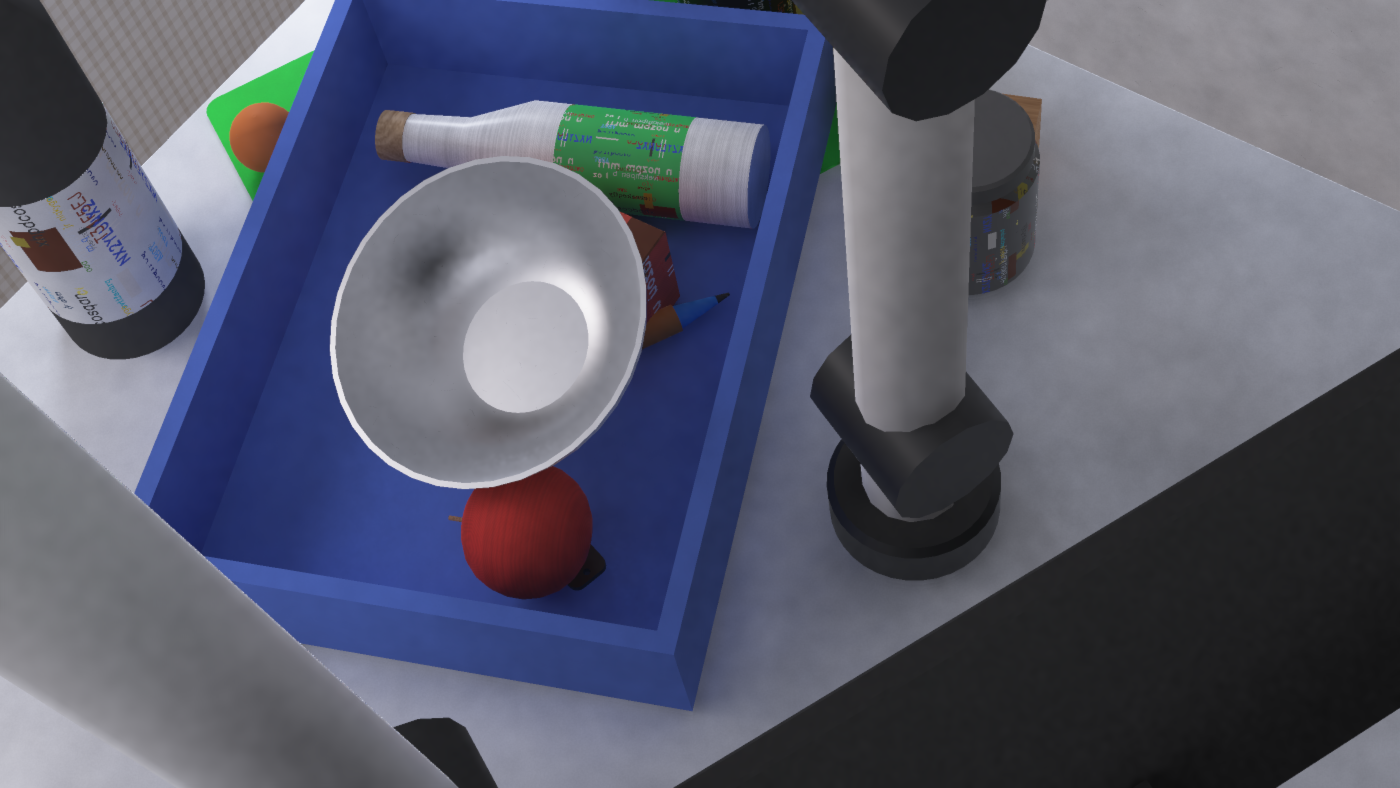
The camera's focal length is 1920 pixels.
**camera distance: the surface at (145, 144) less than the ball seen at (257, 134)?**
No

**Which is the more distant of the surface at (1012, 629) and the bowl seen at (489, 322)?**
The bowl seen at (489, 322) is farther.

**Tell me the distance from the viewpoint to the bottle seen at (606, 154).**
Estimated at 109.4 centimeters.

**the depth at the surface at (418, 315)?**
The depth is 103.5 centimeters.

